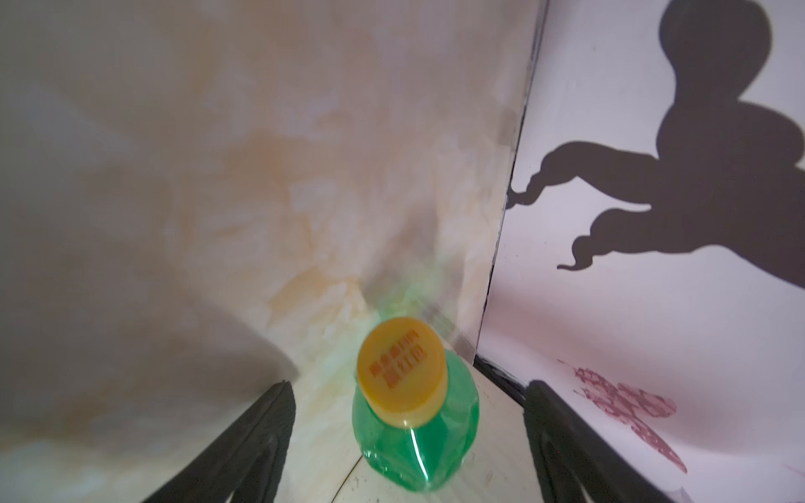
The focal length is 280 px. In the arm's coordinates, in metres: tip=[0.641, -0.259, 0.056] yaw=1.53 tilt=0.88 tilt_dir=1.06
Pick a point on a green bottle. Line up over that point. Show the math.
Green bottle: at (415, 405)
Going straight down, the gripper lands at: (404, 401)
Offset right in the picture ≈ 0.000 m
Offset up in the picture ≈ 0.009 m
Picture right, in the arm's axes = (cos(yaw), sin(yaw)) = (cos(1.53), sin(1.53)) = (0.041, 0.999)
Picture up, in the arm's axes = (-sin(yaw), cos(yaw)) = (-0.999, 0.041)
Move = offset right * picture right + offset up * picture up = 0.000 * (0.041, 0.999) + 0.009 * (-0.999, 0.041) = (-0.009, 0.000) m
Goal = tip + move = (0.641, -0.259) + (-0.009, 0.000) = (0.632, -0.259) m
Length of the move = sqrt((-0.009)^2 + 0.000^2) = 0.009 m
Lined up already (within 0.02 m)? 0.009 < 0.02, so yes
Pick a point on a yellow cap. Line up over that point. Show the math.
Yellow cap: at (401, 357)
Going straight down, the gripper lands at: (404, 401)
Offset right in the picture ≈ 0.007 m
Offset up in the picture ≈ 0.012 m
Picture right, in the arm's axes = (cos(yaw), sin(yaw)) = (cos(1.53), sin(1.53)) = (0.041, 0.999)
Picture up, in the arm's axes = (-sin(yaw), cos(yaw)) = (-0.999, 0.041)
Move = offset right * picture right + offset up * picture up = 0.007 * (0.041, 0.999) + 0.012 * (-0.999, 0.041) = (-0.012, 0.007) m
Goal = tip + move = (0.641, -0.259) + (-0.012, 0.007) = (0.629, -0.252) m
Length of the move = sqrt((-0.012)^2 + 0.007^2) = 0.014 m
Lined up already (within 0.02 m)? 0.014 < 0.02, so yes
